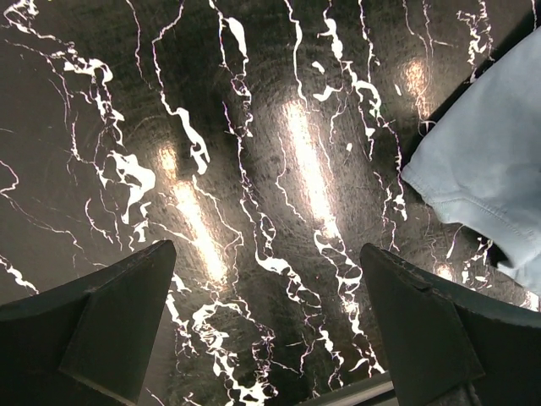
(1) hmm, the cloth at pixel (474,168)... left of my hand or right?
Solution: right
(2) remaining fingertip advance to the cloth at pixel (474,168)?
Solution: About 12.6 cm along the axis.
